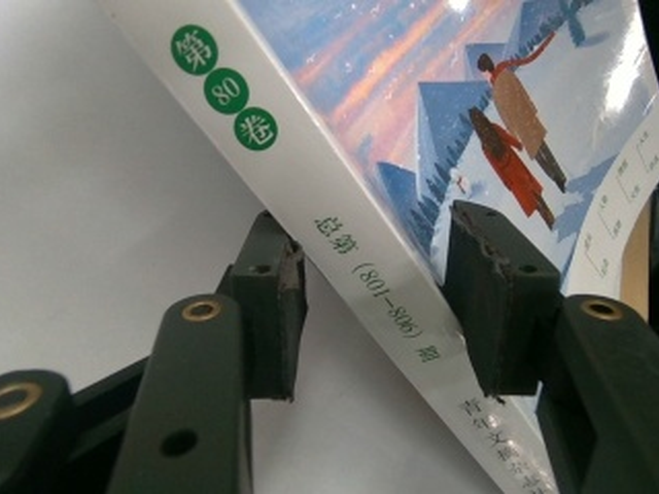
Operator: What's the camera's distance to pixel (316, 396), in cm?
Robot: About 13.2cm
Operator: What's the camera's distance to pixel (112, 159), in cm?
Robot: About 14.9cm
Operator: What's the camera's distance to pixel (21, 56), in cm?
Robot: About 15.7cm
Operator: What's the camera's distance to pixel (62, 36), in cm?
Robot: About 16.8cm
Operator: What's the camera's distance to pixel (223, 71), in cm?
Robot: About 7.8cm
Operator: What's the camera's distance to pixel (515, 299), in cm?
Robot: About 7.4cm
